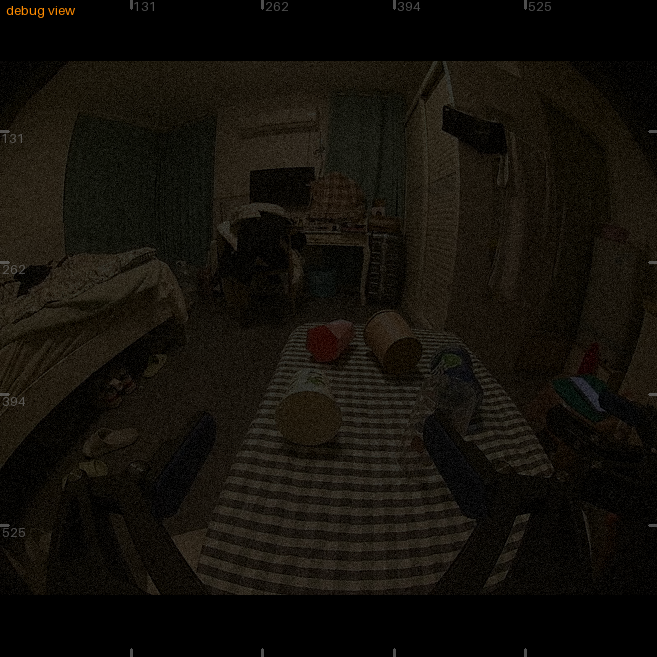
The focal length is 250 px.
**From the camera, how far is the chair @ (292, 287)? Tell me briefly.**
The chair @ (292, 287) sits about 200 cm away.

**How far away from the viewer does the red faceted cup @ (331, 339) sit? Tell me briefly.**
Approximately 42 cm.

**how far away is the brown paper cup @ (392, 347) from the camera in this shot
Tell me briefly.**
Roughly 39 cm from the viewpoint.

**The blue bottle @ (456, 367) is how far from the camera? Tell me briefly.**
The depth is 31 cm.

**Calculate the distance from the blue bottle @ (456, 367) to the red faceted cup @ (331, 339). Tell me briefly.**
Roughly 21 cm.

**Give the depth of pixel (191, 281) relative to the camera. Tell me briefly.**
Estimated at 249 cm.

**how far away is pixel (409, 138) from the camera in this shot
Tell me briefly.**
Pixel (409, 138) sits about 187 cm away.

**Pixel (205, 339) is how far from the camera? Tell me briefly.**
170 cm from the camera.

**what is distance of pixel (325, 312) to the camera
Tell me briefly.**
About 225 cm from the camera.

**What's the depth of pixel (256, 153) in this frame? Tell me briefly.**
Depth: 231 cm.

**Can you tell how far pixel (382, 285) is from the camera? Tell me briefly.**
Roughly 236 cm from the viewpoint.

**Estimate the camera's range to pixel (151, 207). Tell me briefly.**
The camera is 260 cm from pixel (151, 207).

